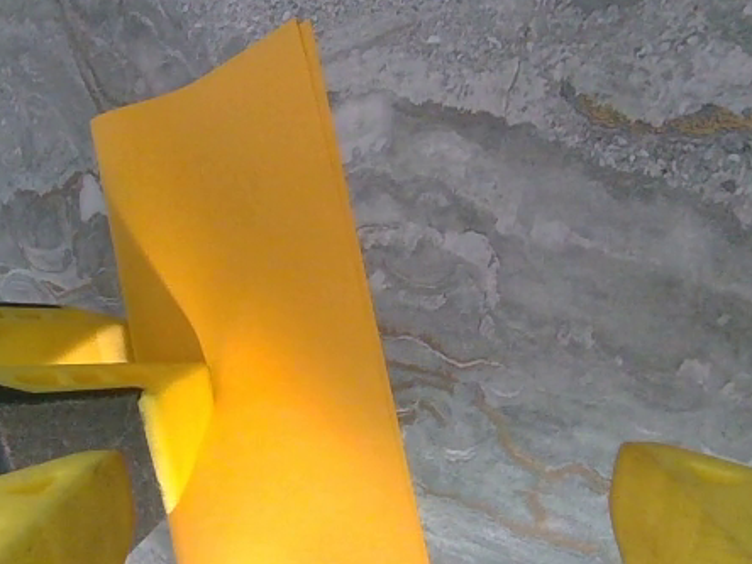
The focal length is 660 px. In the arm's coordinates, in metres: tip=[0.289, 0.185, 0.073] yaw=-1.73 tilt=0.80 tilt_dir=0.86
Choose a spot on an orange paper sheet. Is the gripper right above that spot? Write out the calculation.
Orange paper sheet: pixel (297, 532)
Going straight down, the gripper lands at: (556, 385)
Error right in the image ≈ -0.079 m
Error up in the image ≈ -0.057 m
Image right, in the arm's axes = (cos(yaw), sin(yaw)) = (cos(-1.73), sin(-1.73)) = (-0.159, -0.987)
Image up, in the arm's axes = (-sin(yaw), cos(yaw)) = (0.987, -0.159)
Move = error right × image right + error up × image up = -0.079 × (-0.159, -0.987) + (-0.057) × (0.987, -0.159) = (-0.044, 0.087) m
Target = tip + move = (0.289, 0.185) + (-0.044, 0.087) = (0.245, 0.272) m
Distance to move = √((-0.044)² + 0.087²) = 0.097 m
Lined up (within 0.02 m)? 0.097 ≥ 0.02, so no
